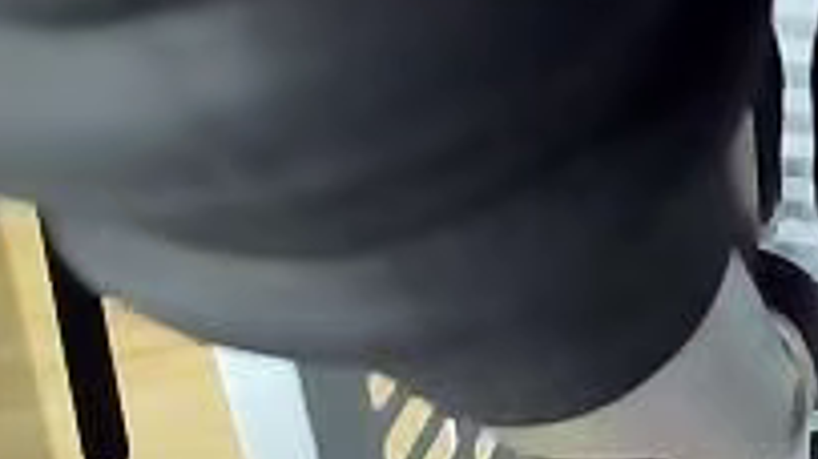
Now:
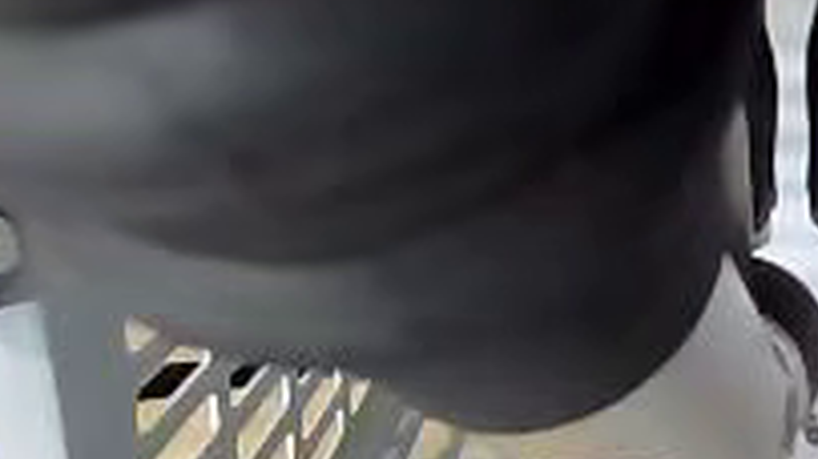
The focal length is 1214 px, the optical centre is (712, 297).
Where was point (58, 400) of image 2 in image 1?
hidden
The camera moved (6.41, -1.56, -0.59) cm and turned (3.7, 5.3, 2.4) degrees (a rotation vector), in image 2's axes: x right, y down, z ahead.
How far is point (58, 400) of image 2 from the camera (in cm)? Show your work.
Match in image 1: hidden, so can't triangulate
Estimated depth ≈ 17.8 cm
